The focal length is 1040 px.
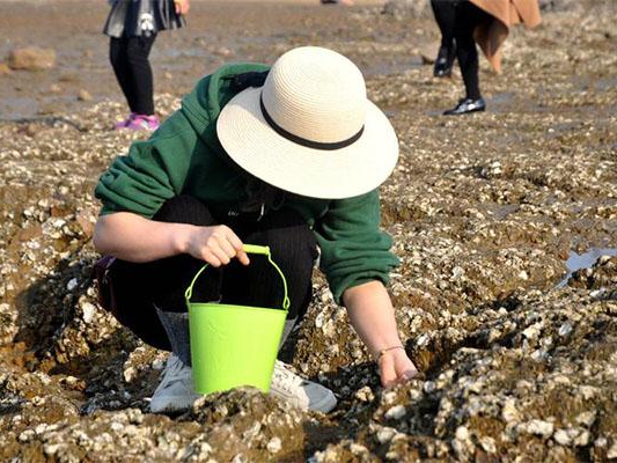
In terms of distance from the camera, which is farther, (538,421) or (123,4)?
(123,4)

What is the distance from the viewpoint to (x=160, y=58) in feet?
50.4

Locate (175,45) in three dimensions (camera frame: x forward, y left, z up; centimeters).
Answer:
(1698, 218, 304)

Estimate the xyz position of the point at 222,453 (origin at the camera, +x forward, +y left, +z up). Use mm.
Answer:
(2432, 201, -519)

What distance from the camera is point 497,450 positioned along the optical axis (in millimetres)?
2288

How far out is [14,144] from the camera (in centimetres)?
786

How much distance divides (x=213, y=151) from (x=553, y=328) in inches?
42.0

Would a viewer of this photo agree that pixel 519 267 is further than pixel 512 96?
No

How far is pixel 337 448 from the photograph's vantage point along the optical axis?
7.91ft

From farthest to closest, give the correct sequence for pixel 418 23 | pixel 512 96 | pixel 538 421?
pixel 418 23 > pixel 512 96 > pixel 538 421

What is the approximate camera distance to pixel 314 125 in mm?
2672

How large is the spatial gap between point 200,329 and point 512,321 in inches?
36.8

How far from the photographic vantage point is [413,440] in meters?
2.37

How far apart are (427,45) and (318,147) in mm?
12833

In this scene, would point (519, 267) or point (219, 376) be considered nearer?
point (219, 376)

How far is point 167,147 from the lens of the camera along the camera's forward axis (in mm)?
2894

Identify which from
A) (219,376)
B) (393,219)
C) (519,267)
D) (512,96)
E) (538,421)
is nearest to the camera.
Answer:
(538,421)

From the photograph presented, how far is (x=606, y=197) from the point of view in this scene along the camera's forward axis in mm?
5435

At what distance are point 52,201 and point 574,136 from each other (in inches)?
160

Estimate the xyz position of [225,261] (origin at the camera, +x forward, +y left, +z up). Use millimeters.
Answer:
(2668, 214, -76)

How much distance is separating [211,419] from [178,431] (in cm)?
9

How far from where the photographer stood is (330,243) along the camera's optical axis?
10.2ft

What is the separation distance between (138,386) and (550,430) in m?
1.71
